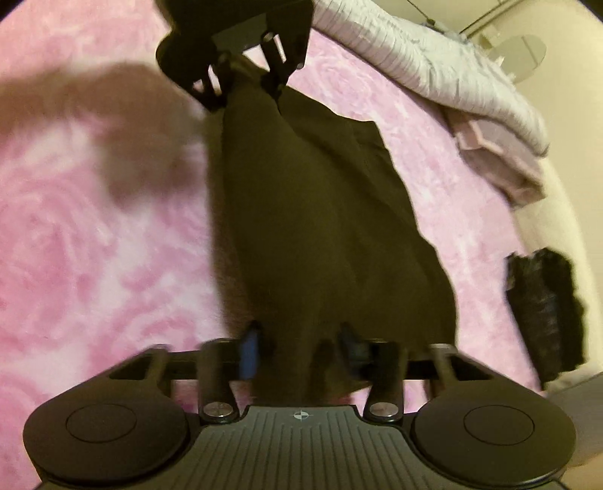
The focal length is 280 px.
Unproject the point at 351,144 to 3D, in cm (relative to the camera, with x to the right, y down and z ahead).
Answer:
(4.9, -11.0, 23.6)

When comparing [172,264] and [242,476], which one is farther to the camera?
[172,264]

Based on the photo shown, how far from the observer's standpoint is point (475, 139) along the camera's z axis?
636 mm

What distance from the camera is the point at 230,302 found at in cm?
17.3

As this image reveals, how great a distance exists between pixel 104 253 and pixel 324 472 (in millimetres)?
160

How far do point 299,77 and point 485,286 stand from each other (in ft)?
1.60

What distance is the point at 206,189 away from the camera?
0.19 meters

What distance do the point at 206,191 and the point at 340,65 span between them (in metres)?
0.46

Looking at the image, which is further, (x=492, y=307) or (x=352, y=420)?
(x=492, y=307)

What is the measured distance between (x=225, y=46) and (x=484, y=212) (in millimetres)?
741

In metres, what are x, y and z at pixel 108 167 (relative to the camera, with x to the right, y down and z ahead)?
(-0.132, -0.068, 0.153)

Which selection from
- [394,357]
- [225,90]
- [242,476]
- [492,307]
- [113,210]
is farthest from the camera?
[492,307]

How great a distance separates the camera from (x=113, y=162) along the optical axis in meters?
0.16

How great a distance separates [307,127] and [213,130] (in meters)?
0.08

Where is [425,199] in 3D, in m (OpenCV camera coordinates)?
(0.202, -0.104, 0.406)

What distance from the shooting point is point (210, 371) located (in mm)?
75

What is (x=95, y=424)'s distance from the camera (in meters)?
0.04

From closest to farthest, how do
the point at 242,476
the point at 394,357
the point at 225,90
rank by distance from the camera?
the point at 242,476, the point at 394,357, the point at 225,90

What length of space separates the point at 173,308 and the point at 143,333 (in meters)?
0.02

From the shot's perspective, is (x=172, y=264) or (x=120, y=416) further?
(x=172, y=264)

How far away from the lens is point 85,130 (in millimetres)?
147

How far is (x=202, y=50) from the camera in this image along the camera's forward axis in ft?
0.46

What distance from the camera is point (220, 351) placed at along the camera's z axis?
3.44 inches
